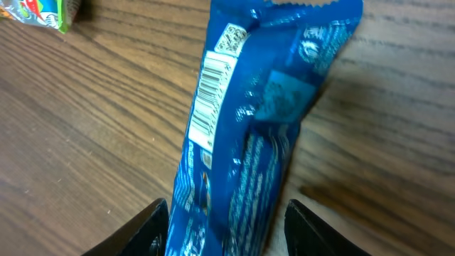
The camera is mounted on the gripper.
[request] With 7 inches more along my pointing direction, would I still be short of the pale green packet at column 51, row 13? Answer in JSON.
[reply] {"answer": false}
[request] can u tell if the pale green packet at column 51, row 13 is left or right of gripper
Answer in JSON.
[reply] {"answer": "left"}
